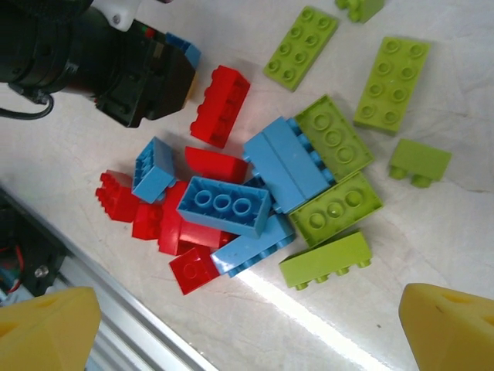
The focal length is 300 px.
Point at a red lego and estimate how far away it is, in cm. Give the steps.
Location: (225, 94)
Opposite edges: (205, 142), (235, 70)
Size in pixels = √((235 − 205)² + (142 − 70)²) = 78 px
True size ≈ 6.3 cm
Depth = focal length × true size / size in pixels = 300 × 6.3 / 78 = 24.2 cm
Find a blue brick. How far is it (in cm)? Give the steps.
Location: (244, 251)
Opposite edges: (217, 267), (289, 224)
Size in pixels = √((289 − 217)² + (267 − 224)²) = 84 px
True size ≈ 6.7 cm
Depth = focal length × true size / size in pixels = 300 × 6.7 / 84 = 23.9 cm
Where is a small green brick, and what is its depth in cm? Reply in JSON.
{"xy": [314, 27], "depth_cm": 24.6}
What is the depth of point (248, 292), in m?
0.27
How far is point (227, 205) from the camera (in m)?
0.22
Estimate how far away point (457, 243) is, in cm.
21.1
